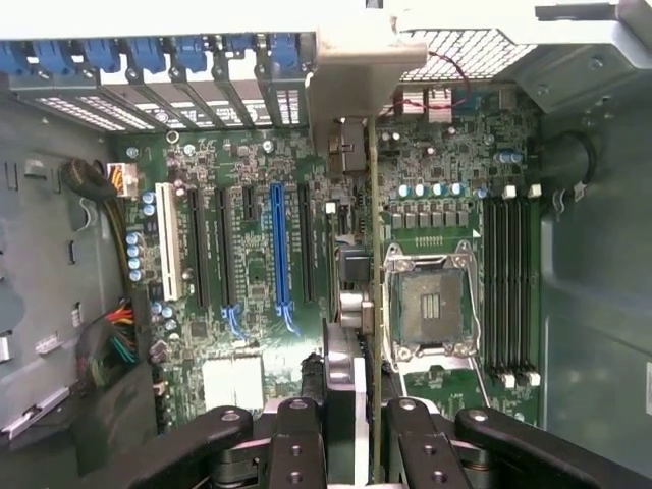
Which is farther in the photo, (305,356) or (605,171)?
(305,356)

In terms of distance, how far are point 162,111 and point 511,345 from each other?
308 mm

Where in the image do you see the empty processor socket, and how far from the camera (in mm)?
[430,305], 317 mm

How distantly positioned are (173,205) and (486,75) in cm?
23.5

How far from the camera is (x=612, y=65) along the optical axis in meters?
0.189

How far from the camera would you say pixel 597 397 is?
26.4cm

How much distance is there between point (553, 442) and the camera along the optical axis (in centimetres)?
8.7

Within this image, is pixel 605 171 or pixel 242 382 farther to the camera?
pixel 242 382

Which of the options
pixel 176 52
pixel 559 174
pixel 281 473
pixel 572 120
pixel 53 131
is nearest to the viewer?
pixel 281 473

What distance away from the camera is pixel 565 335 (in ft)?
0.967

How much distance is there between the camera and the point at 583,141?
25.8 cm

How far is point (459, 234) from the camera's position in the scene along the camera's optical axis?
31.5 centimetres

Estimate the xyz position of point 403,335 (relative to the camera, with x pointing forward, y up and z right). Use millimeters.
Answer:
(317, -68, 62)

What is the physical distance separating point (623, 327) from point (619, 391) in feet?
0.136

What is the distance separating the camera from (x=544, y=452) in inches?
3.31

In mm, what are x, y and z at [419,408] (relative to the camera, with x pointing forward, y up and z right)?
(106, -42, 25)

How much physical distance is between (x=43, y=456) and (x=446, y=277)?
0.892ft

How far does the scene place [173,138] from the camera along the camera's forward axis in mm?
298

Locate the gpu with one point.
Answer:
(350, 269)

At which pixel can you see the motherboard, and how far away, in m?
[243,336], 0.311 m
